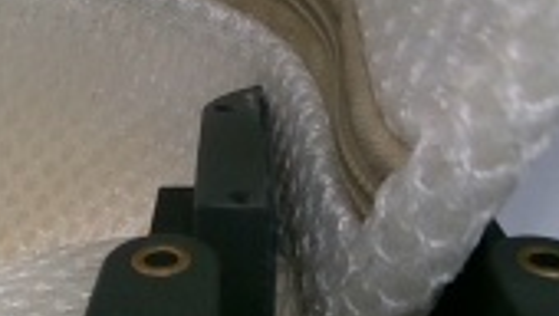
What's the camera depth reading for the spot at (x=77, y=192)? 145 mm
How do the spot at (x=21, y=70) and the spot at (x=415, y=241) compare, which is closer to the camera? the spot at (x=415, y=241)
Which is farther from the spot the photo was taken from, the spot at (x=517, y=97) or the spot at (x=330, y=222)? the spot at (x=330, y=222)
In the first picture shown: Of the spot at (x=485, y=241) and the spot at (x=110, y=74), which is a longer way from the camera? the spot at (x=110, y=74)
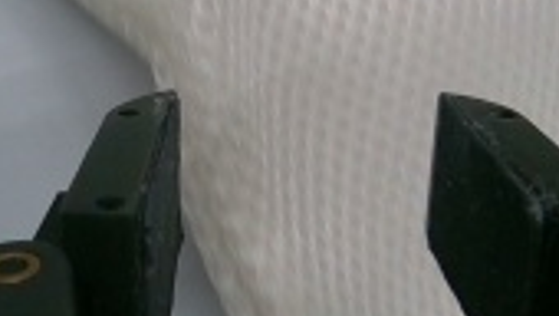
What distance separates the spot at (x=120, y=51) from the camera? 157 mm
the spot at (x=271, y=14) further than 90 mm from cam yes
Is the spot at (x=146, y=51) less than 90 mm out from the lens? no
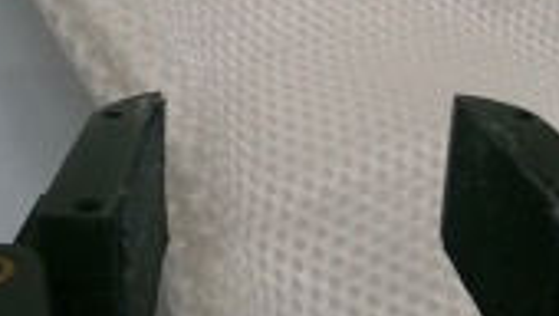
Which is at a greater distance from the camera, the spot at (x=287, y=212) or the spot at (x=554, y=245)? the spot at (x=287, y=212)
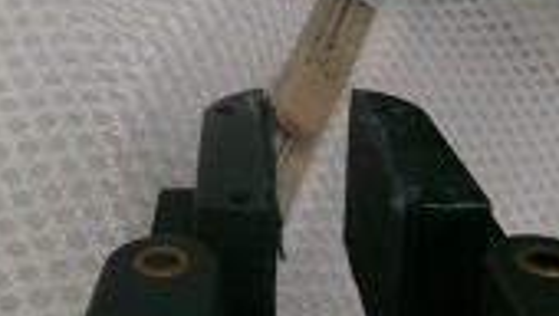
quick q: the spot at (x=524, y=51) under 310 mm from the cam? yes
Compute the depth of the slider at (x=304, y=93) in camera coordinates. 152 mm
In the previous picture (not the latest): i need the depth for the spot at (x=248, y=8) 175 mm
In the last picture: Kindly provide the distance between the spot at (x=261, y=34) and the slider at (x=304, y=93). 16 mm
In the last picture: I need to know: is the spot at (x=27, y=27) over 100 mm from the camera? yes
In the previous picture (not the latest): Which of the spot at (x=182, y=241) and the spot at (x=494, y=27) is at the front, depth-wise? the spot at (x=182, y=241)
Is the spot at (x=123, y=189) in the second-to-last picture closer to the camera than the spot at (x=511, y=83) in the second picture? yes
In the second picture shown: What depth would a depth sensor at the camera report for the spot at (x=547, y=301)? 78 mm
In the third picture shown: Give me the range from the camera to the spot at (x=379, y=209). 156 mm
